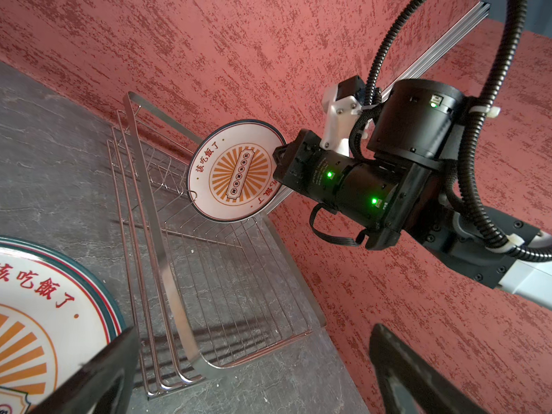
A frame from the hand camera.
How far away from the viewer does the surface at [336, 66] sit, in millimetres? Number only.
674
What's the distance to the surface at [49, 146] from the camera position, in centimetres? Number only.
30.2
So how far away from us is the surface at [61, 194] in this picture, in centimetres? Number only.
27.3
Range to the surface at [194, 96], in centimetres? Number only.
53.2
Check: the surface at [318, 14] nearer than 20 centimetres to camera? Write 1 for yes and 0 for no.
0
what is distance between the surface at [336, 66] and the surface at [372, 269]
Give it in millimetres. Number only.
571
